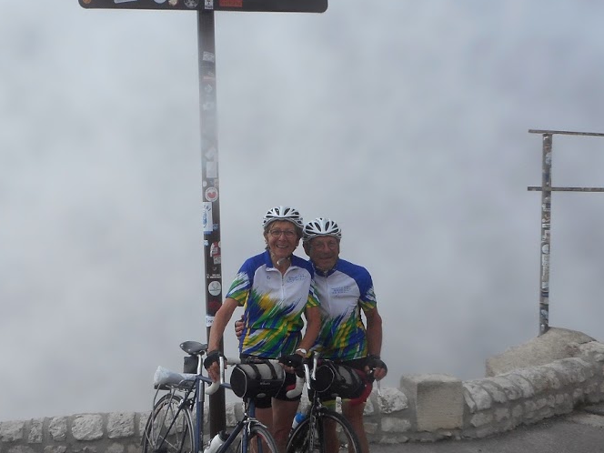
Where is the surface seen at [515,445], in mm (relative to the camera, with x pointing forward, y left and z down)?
(6073, -1723, 1772)

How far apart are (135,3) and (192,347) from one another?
2.38 m

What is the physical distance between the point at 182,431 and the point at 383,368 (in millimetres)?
1301

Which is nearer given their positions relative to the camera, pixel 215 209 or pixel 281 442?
pixel 281 442

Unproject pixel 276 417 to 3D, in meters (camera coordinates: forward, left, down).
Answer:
(4.14, 0.14, 1.07)

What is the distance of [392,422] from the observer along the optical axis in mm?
5982

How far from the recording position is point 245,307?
162 inches

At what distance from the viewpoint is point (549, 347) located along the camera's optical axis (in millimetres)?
13005

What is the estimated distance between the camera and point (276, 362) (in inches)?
153

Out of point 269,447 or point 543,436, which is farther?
point 543,436

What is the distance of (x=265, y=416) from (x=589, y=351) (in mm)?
5069

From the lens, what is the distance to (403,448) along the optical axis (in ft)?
19.2

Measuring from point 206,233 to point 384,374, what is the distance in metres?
1.72

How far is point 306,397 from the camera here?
241 inches

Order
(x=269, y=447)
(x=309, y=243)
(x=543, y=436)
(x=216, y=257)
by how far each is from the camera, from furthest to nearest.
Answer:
(x=543, y=436)
(x=216, y=257)
(x=309, y=243)
(x=269, y=447)

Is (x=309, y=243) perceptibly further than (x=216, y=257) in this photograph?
No

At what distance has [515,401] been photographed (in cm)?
658

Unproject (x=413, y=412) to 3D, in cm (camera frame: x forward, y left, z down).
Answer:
(605, -90, 150)

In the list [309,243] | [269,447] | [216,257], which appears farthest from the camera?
[216,257]

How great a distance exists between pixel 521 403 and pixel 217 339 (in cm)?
356

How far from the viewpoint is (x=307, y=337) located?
415 centimetres

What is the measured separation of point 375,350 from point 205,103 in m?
2.10

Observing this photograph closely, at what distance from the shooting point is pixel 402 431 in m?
5.99
